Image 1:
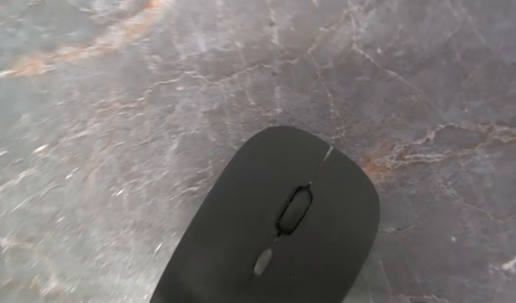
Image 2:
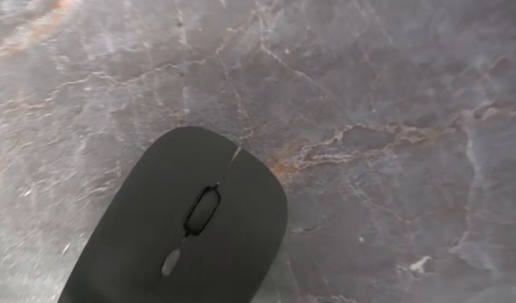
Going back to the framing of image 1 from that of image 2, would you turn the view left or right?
left

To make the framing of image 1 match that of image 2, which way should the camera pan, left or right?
right

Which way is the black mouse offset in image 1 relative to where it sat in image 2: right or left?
right

